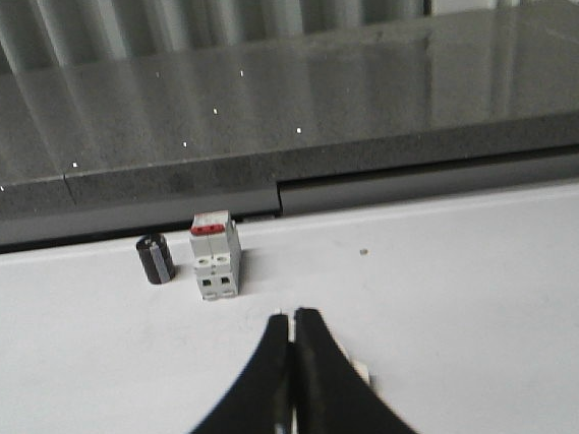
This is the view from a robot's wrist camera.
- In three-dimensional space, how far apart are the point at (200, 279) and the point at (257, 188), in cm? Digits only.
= 14.7
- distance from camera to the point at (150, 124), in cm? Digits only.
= 66.2
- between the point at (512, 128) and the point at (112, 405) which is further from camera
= point at (512, 128)
